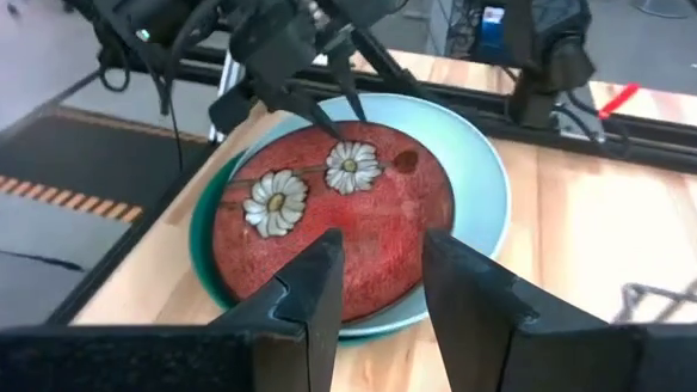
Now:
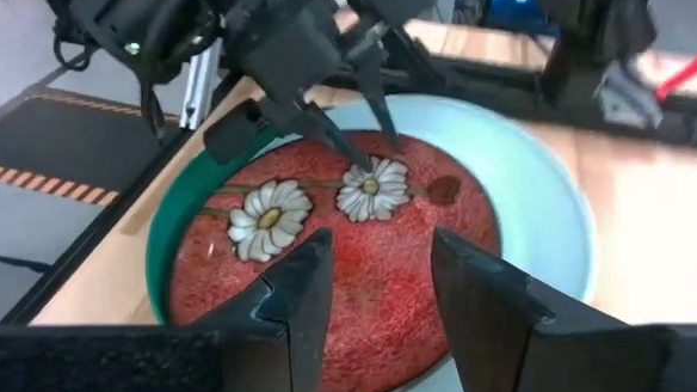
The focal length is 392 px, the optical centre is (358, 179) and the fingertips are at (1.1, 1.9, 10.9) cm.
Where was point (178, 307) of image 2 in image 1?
[226, 280]
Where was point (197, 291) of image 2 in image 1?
[238, 265]
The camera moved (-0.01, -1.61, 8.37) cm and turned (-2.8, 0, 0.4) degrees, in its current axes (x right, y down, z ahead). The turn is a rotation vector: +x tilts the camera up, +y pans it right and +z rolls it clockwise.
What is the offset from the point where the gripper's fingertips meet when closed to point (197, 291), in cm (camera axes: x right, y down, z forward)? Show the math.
Same point in image 1: (238, 265)
Lens distortion: small
With the camera's turn undone = (238, 265) rotated by (2.8, 0, -0.4) degrees = (240, 246)
Parallax in y = 246 - 291 = -45 px
Pixels from centre = 246 - 179 = 67 px
Depth = (focal length · move down - pixels from centre · move ahead) / parallax = (392 · (-1.61) - 67 · 8.37) / (-45) = (-631.12 - 560.79) / (-45) = -1191.91 / (-45) = 26.5 cm
Right of the camera = (x - centre x) · depth / focal length = (197 - 358) · 26.5 / 392 = -10.9 cm
Down from the camera = (y - centre y) · depth / focal length = (291 - 179) · 26.5 / 392 = 7.6 cm
Offset = (right, down, depth) - fingertips = (-10.9, 7.6, 26.5) - (1.1, 1.9, 10.9) = (-12.0, 5.7, 15.6) cm
If I closed now, would that point be between the fingertips? no
